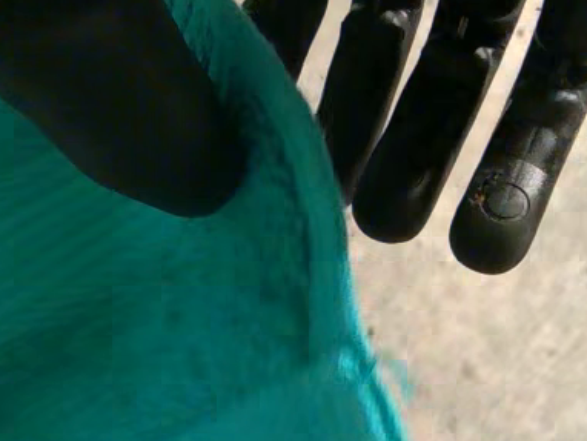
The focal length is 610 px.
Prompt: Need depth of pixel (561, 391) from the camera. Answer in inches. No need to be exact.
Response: 23in

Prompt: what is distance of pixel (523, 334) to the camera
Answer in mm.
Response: 599mm

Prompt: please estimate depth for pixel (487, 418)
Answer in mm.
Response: 578mm

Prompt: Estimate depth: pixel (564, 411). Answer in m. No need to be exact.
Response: 0.59m

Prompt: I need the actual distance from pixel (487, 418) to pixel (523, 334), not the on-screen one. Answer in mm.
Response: 92mm

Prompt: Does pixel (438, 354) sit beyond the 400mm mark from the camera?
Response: Yes

